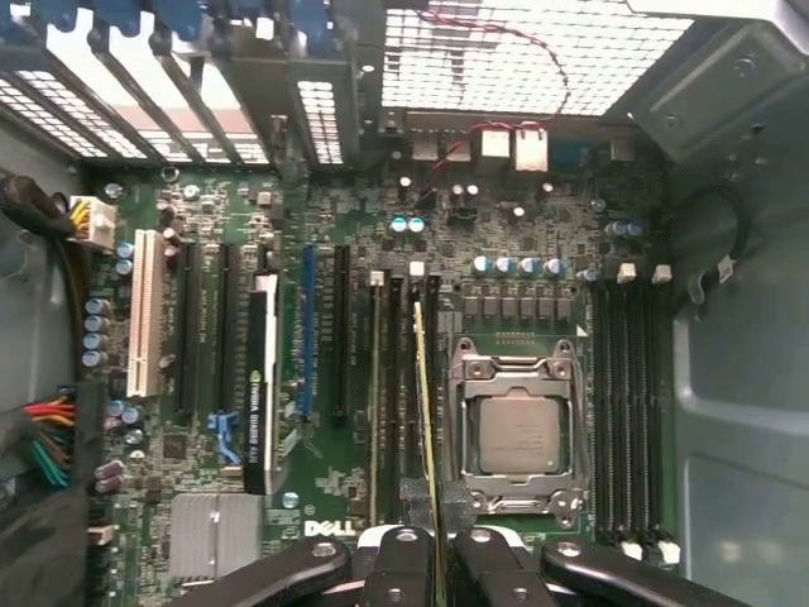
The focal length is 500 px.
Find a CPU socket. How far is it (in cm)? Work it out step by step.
Position in the image: (515, 420)
Endpoints: (515, 514), (519, 357)
Span in the image = √((519 - 515)² + (514 - 357)²) = 157 px
Actual span ≈ 8.4 cm
Depth = focal length · actual span / span in the image = 500 · 8.4 / 157 = 26.8 cm
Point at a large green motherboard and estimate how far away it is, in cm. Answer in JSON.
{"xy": [482, 271], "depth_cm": 27.4}
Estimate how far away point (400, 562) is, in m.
0.102
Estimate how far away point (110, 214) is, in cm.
26.6
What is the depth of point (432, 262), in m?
0.279
